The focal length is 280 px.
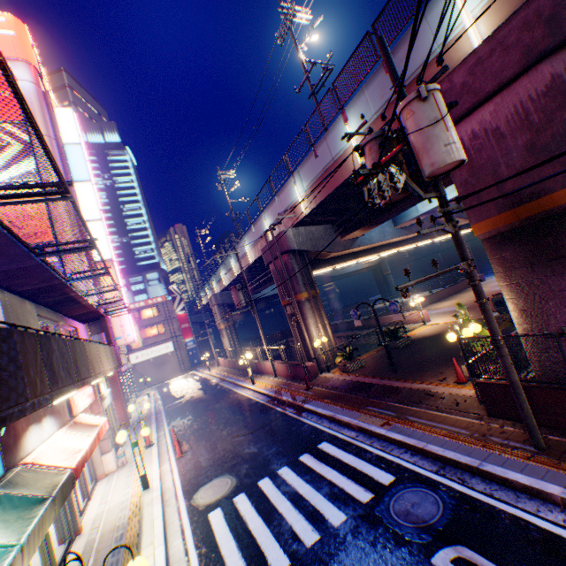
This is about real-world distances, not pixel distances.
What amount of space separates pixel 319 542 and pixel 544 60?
11.3 meters

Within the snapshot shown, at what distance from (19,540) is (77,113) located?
106 m

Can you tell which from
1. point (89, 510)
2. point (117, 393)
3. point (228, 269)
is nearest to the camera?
point (89, 510)

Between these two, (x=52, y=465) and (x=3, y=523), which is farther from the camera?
(x=52, y=465)

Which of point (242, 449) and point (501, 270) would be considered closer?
point (501, 270)

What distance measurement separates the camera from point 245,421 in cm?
1408

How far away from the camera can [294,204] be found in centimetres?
1744

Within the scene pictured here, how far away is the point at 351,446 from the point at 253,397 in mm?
10179

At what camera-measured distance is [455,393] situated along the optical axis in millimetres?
9031

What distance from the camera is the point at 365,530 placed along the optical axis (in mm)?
5652

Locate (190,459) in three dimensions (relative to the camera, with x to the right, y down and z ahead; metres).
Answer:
(-3.82, 7.30, 11.70)

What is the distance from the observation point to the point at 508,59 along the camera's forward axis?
6.70 metres

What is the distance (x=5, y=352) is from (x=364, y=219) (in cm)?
1687

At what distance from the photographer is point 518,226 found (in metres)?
7.40

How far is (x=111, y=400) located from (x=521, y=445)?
17.8 metres

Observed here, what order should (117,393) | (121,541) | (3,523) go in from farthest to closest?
1. (117,393)
2. (121,541)
3. (3,523)

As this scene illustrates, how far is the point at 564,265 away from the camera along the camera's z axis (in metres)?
6.80

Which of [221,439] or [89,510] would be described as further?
[221,439]

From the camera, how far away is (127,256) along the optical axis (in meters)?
70.8

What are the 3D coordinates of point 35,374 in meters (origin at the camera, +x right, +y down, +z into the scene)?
(-3.81, 1.41, 4.36)

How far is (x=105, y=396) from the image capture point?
563 inches

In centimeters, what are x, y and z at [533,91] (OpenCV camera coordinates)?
(576, -440, 650)

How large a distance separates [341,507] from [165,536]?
15.5 ft
